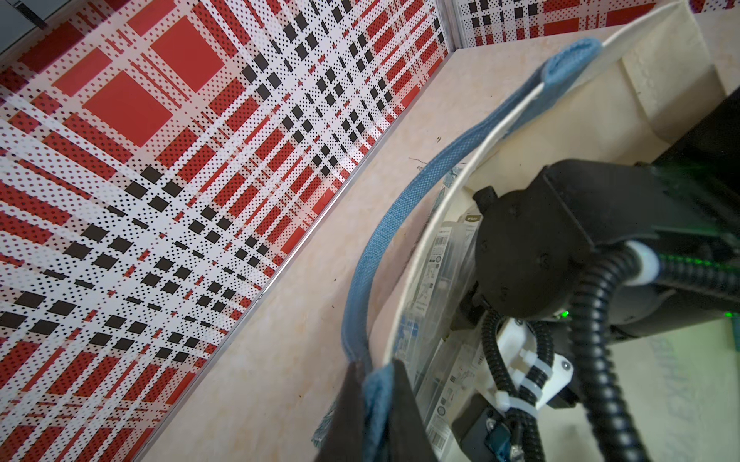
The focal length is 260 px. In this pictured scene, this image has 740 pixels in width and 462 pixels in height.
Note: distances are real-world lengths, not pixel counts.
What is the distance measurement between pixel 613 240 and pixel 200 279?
0.617 m

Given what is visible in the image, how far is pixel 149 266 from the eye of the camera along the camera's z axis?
1.495 ft

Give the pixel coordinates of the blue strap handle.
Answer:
[396, 221]

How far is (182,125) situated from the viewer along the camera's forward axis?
427mm

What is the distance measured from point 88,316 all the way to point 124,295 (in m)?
0.049

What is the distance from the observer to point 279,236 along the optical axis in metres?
0.611

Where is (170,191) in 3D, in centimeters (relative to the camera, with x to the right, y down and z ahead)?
(-34.7, -6.0, 44.4)

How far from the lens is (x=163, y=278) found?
47.6 centimetres

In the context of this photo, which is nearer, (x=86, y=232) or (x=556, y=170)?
(x=556, y=170)

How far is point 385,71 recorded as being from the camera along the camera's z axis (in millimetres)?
663

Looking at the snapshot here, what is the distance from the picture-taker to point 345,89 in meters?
0.607

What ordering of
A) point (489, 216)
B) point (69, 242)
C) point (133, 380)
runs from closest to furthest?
1. point (489, 216)
2. point (69, 242)
3. point (133, 380)

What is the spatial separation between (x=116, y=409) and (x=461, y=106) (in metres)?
0.887

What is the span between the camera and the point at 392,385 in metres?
0.077

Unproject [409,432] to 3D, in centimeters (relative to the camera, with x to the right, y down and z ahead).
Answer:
(0.9, 4.5, 6.1)

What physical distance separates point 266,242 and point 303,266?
11.5cm

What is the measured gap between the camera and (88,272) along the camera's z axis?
15.82 inches

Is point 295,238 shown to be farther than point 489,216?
Yes
